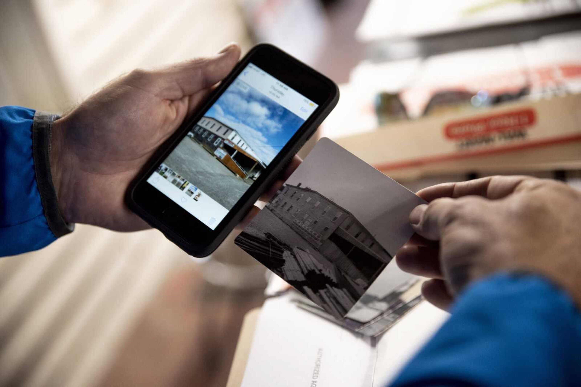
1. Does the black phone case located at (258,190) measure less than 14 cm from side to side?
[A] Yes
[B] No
[A]
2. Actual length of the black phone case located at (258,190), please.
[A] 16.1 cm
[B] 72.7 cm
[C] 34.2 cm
[A]
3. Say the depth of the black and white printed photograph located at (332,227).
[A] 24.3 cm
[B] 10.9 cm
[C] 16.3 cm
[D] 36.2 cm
[D]
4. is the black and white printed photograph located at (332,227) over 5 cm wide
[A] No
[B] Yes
[B]
